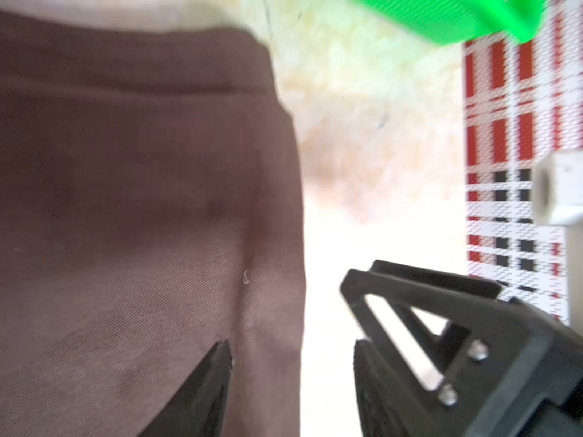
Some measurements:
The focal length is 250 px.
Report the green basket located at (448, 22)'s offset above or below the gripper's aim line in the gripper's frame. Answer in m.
0.146 metres up
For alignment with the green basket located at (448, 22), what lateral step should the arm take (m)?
0.178 metres right
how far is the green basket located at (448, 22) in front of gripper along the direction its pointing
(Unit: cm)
27.7 centimetres
